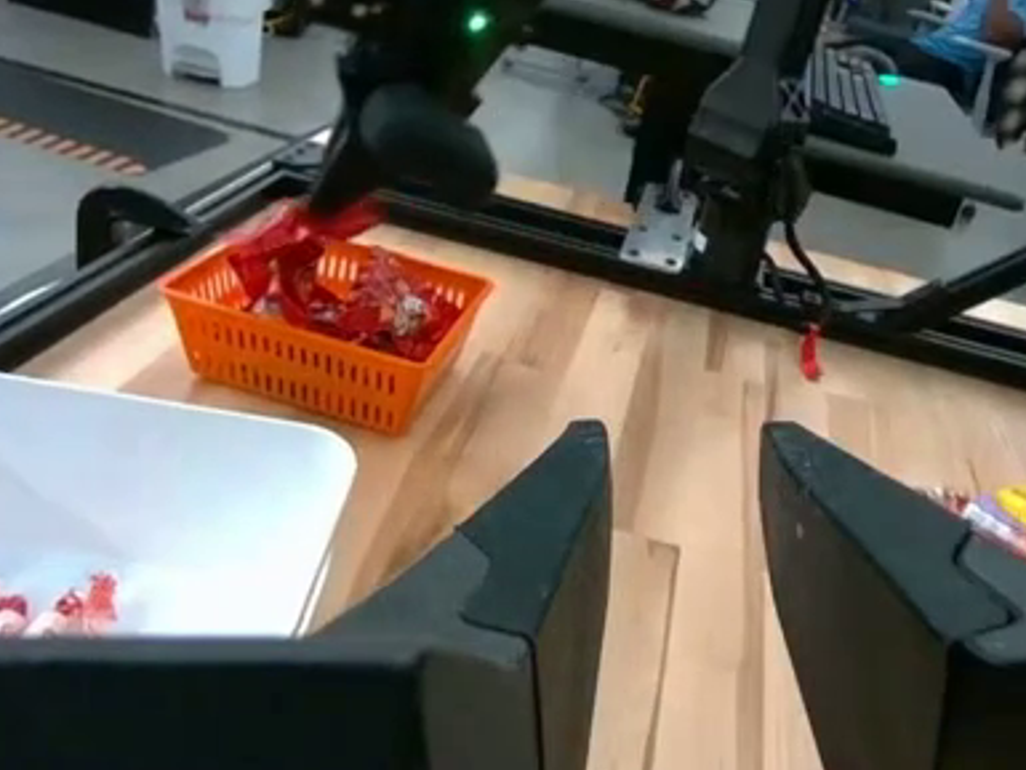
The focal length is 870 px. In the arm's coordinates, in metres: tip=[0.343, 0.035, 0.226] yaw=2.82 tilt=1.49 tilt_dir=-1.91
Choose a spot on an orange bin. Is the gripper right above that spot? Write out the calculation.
Orange bin: at (286, 363)
Where the gripper would land: below the image
Offset right in the image ≈ -0.146 m
Offset up in the image ≈ 0.305 m
Image right, in the arm's axes = (cos(yaw), sin(yaw)) = (cos(2.82), sin(2.82)) = (-0.949, 0.316)
Image up, in the arm's axes = (-sin(yaw), cos(yaw)) = (-0.316, -0.949)
Move = offset right * image right + offset up * image up = -0.146 * (-0.949, 0.316) + 0.305 * (-0.316, -0.949) = (0.042, -0.336) m
Target = tip + move = (0.343, 0.035) + (0.042, -0.336) = (0.385, -0.301) m
Distance to move = sqrt(0.042^2 + (-0.336)^2) = 0.339 m
Lined up (within 0.02 m)? 0.339 >= 0.02, so no
